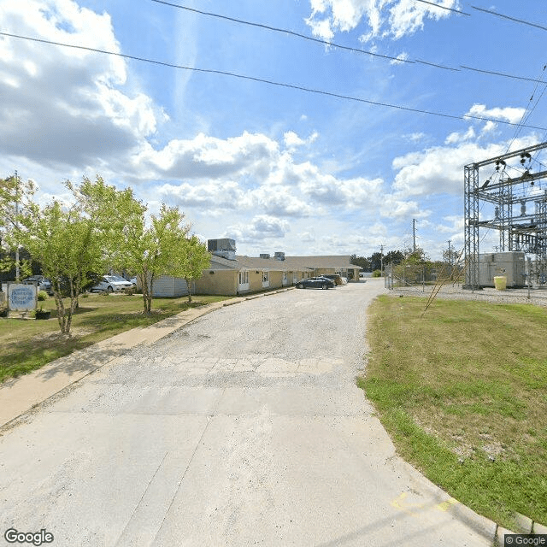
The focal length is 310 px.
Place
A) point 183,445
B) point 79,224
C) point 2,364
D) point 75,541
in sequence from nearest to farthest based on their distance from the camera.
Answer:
point 75,541 < point 183,445 < point 2,364 < point 79,224

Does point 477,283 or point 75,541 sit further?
point 477,283

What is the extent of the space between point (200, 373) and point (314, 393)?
285 centimetres

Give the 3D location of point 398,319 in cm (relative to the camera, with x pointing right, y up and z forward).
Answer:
(538, -197, 1332)

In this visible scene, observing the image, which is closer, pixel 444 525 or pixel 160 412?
pixel 444 525

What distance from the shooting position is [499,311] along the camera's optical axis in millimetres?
14430

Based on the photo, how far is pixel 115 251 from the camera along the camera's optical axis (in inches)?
598

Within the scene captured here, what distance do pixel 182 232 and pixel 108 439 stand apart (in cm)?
1625

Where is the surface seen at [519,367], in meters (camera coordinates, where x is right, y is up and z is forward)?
(5.79, -2.21, 7.30)

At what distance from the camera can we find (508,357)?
7.97 metres

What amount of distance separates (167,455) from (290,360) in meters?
4.60

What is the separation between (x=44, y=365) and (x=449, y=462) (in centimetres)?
891

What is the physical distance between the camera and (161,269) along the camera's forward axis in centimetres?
1642

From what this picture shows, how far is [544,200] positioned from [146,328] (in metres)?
29.5

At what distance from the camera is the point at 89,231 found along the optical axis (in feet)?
33.8

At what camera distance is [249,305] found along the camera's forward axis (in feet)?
63.8

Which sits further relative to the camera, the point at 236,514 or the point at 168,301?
the point at 168,301

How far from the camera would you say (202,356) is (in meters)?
8.72

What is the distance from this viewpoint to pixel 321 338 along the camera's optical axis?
10648 millimetres

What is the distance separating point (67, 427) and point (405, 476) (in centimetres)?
499

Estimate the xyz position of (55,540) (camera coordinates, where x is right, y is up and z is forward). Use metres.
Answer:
(-2.02, -2.48, 2.88)

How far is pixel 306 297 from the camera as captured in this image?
24.6 metres

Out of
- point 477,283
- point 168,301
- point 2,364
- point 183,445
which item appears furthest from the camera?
point 477,283
